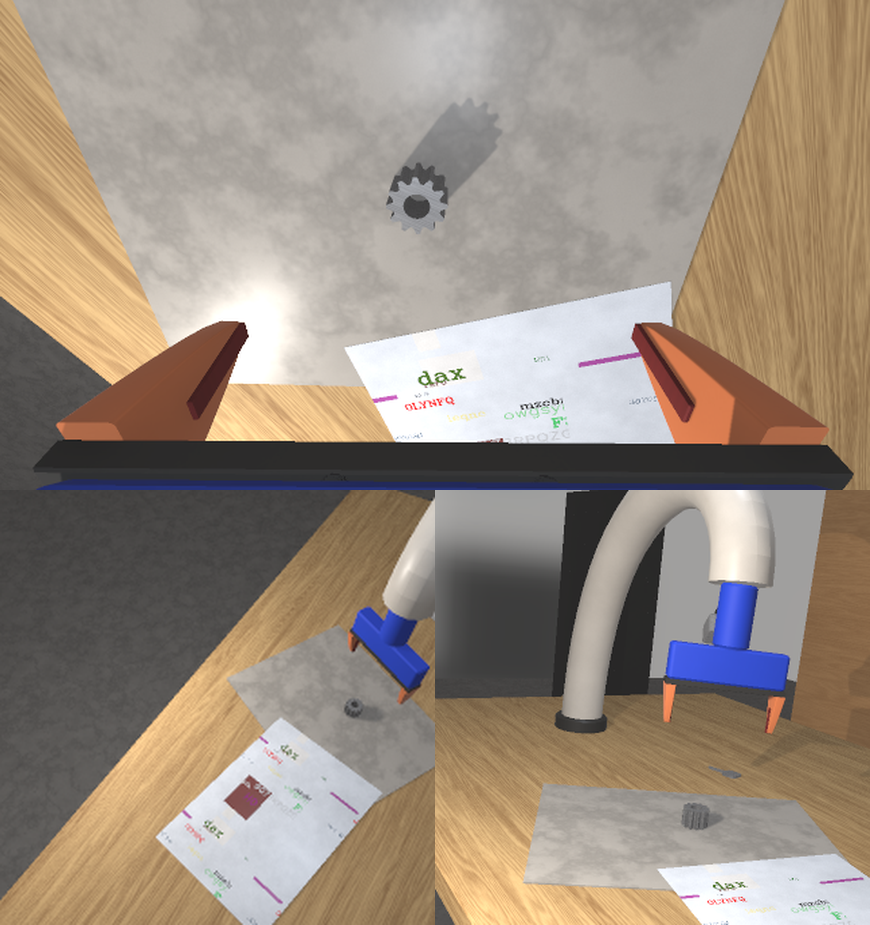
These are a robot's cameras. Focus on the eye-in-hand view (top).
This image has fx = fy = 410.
**I'd like to know which is nearer the camera: the gear at (416, 209) or pixel (439, 346).**
Should be the gear at (416, 209).

**Between pixel (618, 70) and pixel (420, 286), which is nearer the lens?**
Pixel (618, 70) is closer.

**Can you tell me which is farther away, pixel (300, 52) or pixel (564, 375)?**
Pixel (564, 375) sits farther back.

